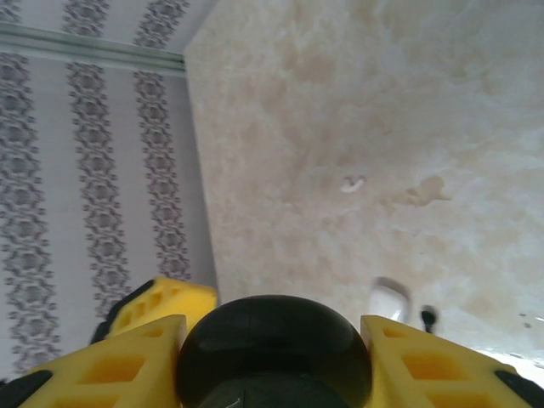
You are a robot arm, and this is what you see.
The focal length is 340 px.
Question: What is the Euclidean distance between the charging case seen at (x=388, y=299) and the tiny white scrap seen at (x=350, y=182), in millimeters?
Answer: 142 millimeters

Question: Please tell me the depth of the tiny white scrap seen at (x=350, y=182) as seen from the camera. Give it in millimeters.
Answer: 409 millimeters

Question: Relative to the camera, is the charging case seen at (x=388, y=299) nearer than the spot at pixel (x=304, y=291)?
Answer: yes

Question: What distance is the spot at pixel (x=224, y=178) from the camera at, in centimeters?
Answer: 67.0 centimeters

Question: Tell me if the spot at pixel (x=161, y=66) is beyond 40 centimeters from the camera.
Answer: yes

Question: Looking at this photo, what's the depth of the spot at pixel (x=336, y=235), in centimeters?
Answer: 43.6 centimeters

